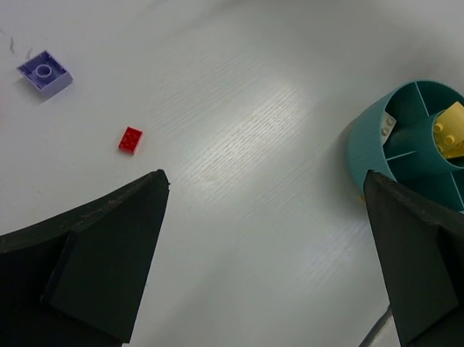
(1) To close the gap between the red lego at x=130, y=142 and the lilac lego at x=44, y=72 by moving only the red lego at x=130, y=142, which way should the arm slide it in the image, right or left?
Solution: left
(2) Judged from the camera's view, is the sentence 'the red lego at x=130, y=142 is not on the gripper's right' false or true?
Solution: true
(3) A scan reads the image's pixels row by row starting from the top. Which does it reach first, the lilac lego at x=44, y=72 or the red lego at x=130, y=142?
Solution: the lilac lego
